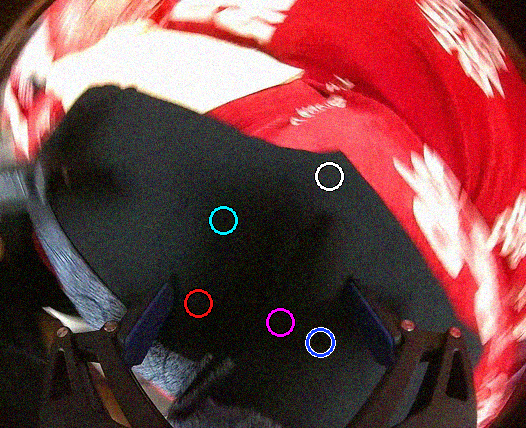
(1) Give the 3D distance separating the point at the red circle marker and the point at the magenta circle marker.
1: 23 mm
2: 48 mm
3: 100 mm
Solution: 2
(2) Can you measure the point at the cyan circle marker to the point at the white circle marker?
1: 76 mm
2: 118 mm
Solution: 1
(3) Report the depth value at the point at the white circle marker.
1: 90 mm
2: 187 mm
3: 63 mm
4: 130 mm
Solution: 4
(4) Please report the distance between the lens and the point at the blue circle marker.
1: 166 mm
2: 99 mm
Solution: 2
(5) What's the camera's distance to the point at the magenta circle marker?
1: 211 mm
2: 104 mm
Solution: 2
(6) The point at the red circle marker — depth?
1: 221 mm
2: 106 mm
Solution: 2
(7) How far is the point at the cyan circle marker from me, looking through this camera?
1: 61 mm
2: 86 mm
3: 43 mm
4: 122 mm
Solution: 4
